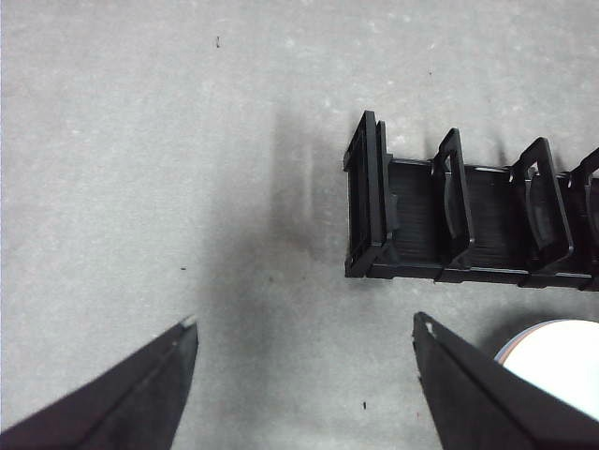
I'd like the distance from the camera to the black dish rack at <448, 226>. Roughly 373 millimetres.
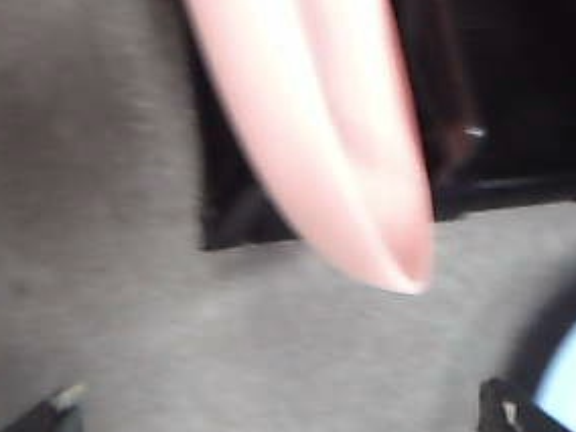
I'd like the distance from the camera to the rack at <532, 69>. Roughly 390 millimetres.
